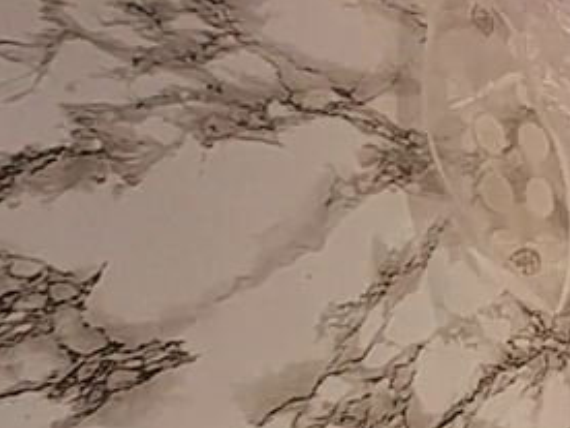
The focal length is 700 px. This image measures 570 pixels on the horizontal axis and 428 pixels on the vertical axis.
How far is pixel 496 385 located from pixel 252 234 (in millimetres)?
205

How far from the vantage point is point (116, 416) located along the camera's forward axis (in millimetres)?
276

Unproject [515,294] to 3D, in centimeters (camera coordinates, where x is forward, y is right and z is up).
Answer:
(46.2, 15.9, -5.6)

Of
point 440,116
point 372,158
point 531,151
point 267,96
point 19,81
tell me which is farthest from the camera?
point 531,151

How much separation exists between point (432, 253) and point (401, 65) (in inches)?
4.80

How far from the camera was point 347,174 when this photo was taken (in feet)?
1.267

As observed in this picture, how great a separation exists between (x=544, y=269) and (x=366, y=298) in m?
0.188

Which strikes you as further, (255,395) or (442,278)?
(442,278)

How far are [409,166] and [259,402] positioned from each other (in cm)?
17.7

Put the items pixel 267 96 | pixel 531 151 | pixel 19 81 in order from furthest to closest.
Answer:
pixel 531 151, pixel 267 96, pixel 19 81

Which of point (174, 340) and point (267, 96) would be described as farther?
point (267, 96)

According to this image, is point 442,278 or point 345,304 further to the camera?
point 442,278

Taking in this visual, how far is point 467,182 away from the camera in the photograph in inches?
17.85

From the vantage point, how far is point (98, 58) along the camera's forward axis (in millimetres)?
305

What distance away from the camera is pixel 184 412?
29.5 centimetres

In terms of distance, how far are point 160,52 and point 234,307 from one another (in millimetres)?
127

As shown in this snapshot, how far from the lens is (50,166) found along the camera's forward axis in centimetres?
28.2

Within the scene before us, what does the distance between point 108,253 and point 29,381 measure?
0.212 feet

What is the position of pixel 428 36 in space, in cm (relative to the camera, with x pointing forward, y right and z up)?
(46.3, 9.9, 12.2)

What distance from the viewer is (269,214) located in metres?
0.348

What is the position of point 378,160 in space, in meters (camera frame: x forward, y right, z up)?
(0.405, 0.055, 0.031)

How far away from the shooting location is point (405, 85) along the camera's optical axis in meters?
0.435

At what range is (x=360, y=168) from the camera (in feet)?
1.289
